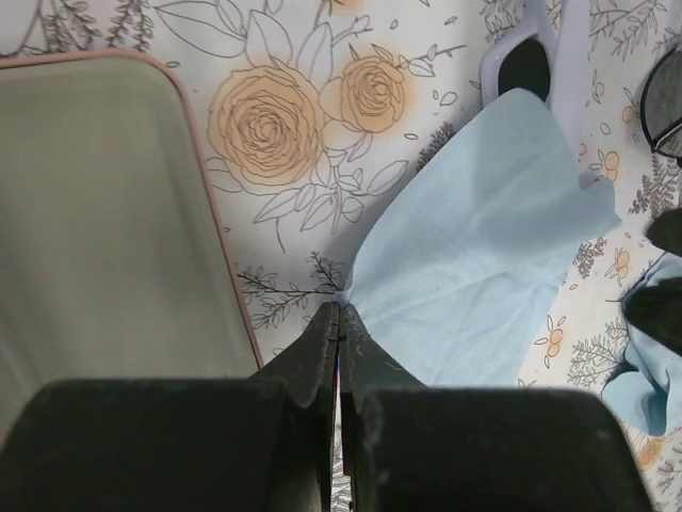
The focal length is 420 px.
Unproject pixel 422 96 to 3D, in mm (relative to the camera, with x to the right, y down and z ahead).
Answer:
(31, -62, 158)

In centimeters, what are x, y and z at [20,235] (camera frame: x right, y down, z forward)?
(-9.1, -0.7, 11.6)

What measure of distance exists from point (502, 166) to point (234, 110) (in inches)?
4.35

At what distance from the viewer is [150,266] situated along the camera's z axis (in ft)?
0.434

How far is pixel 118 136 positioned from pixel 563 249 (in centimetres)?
18.3

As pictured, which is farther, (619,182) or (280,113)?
(619,182)

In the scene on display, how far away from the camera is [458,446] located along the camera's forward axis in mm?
31

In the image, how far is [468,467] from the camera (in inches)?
1.17

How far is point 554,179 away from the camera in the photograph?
0.181 m

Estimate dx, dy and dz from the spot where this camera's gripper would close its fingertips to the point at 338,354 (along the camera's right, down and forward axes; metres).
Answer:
(0.001, 0.003, -0.049)

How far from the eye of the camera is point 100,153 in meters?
0.119

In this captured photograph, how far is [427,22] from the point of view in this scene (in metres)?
0.152

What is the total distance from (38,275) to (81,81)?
0.057 m

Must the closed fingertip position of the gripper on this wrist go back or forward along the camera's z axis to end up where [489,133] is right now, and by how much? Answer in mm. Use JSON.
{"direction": "forward", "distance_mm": 20}

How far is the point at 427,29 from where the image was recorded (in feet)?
0.502

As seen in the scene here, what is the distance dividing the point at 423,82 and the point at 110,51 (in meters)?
0.105

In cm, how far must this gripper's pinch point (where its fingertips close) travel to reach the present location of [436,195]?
6.3

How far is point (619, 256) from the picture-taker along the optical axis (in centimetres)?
23.3

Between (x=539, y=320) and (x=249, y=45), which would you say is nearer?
(x=249, y=45)

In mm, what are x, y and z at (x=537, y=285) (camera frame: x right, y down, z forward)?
(96, 13, 205)

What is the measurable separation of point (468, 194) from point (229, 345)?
112 millimetres

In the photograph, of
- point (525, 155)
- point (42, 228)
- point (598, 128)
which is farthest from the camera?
point (598, 128)

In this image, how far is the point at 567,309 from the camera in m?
0.225

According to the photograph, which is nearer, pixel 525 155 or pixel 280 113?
pixel 280 113

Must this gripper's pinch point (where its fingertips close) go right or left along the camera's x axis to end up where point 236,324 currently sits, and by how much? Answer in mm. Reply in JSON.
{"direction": "left", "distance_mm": 36}

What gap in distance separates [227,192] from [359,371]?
0.263 ft

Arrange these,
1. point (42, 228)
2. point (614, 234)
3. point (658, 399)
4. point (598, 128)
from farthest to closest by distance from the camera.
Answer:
point (658, 399), point (614, 234), point (598, 128), point (42, 228)
